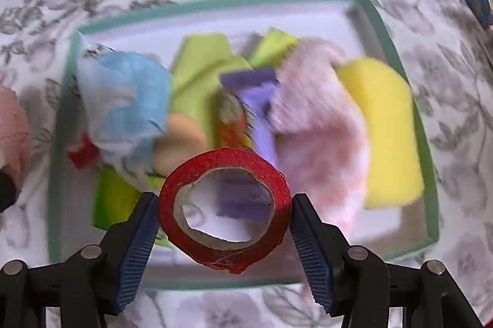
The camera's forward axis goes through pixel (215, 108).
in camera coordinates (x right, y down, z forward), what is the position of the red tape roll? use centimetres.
(0.7, 5.7, 10.9)
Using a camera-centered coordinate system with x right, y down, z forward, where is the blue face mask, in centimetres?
(-6.7, -2.5, 18.4)
